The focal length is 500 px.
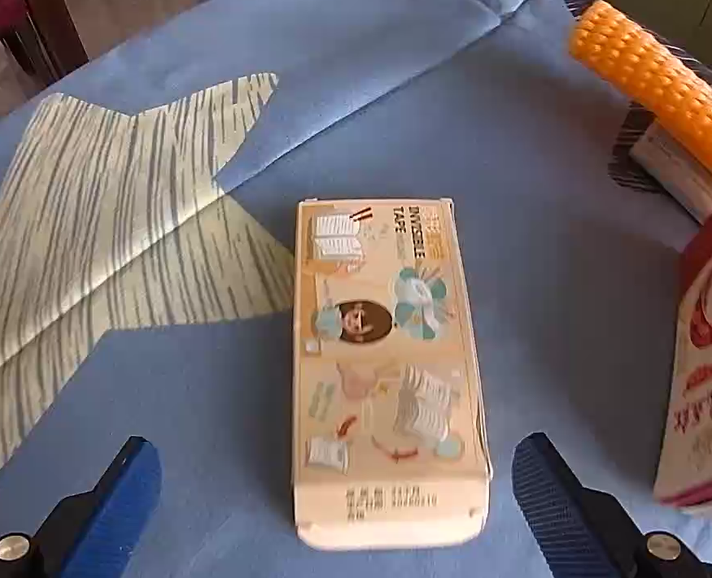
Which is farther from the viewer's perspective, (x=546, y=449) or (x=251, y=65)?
(x=251, y=65)

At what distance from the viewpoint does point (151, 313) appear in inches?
6.87

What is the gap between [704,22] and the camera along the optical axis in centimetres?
109.3

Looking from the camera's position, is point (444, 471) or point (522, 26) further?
point (522, 26)

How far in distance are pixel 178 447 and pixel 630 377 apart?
0.518ft

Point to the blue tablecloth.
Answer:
[416, 120]

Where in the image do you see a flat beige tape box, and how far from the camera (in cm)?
[386, 367], 14.8 cm

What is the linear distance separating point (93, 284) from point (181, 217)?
0.045 m

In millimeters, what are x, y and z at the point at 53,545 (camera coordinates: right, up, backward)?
(-51, -43, -66)

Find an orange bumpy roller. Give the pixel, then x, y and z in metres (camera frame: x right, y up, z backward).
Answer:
[693,111], at (0.137, 0.073, -0.161)

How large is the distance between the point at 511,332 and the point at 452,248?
0.036 m

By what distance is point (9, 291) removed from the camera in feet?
0.591

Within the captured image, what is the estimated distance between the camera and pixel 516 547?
0.436 ft

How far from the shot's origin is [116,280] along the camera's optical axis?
181 millimetres

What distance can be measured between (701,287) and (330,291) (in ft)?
0.457

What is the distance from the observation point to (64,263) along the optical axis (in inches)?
7.30

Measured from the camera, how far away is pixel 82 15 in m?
1.708

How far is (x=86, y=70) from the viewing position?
0.259 metres

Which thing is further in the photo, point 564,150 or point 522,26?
point 522,26

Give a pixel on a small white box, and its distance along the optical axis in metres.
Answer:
(669, 164), 0.192 metres

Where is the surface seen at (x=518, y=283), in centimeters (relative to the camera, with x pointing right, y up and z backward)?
(6.0, 0.2, -17.9)
